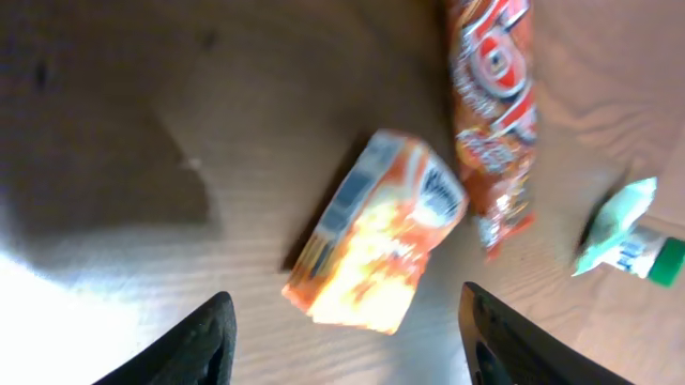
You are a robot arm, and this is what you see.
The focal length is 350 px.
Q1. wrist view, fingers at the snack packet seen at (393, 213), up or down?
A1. Camera frame says up.

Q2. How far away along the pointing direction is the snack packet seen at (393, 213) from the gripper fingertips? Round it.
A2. The snack packet seen at (393, 213): 0.04 m.

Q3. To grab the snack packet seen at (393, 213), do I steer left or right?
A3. I'd say right.

